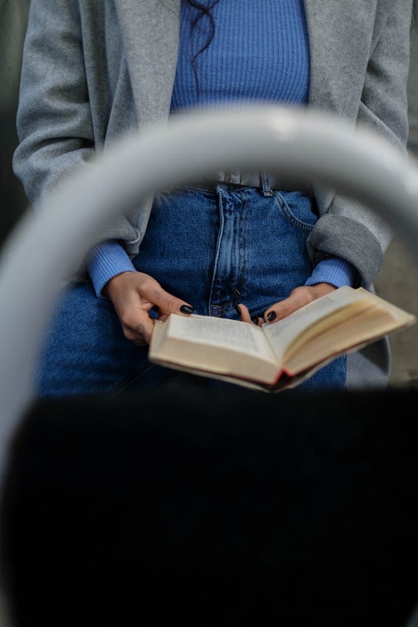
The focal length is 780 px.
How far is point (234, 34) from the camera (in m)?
1.04
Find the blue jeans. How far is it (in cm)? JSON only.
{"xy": [195, 272], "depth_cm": 99.9}
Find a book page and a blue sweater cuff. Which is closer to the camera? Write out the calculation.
Book page: pixel (221, 334), depth ≈ 79.0 cm
Blue sweater cuff: pixel (106, 263), depth ≈ 97.4 cm
Compare the depths: 79.0 < 97.4
Closer: book page
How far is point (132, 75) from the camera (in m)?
0.98
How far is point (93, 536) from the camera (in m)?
0.64
